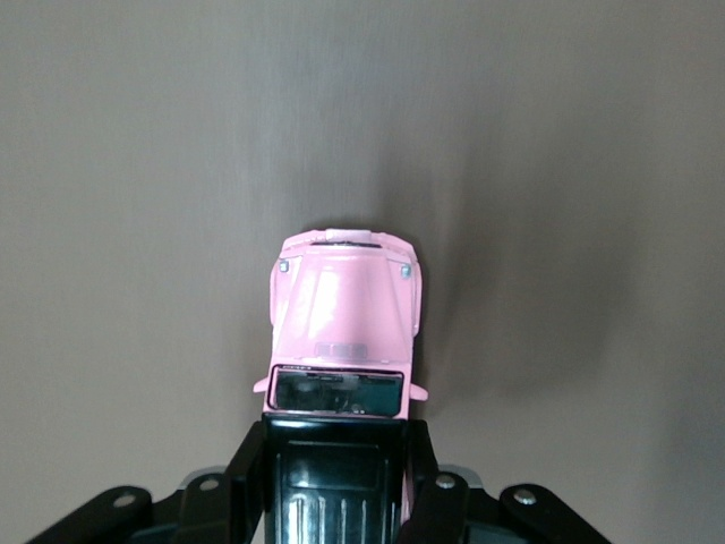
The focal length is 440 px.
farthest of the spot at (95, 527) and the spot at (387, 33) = The spot at (387, 33).
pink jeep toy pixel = (342, 312)
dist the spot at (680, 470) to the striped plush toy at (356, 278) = Not in the image.
